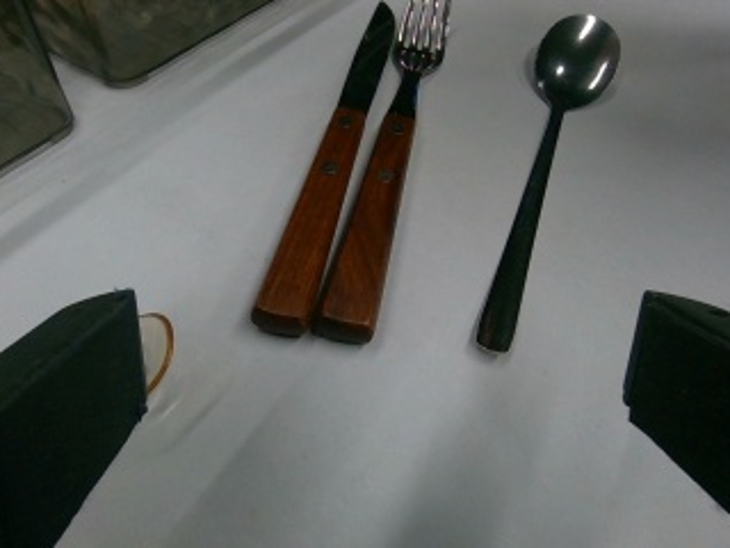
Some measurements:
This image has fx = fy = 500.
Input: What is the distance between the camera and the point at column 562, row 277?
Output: approx. 0.161 meters
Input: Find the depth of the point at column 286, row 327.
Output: approx. 0.134 meters
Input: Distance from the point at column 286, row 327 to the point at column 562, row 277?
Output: approx. 0.089 meters
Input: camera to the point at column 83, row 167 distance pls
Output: approx. 0.169 meters
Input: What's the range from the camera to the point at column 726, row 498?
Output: approx. 0.068 meters
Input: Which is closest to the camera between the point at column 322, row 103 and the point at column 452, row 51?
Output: the point at column 322, row 103
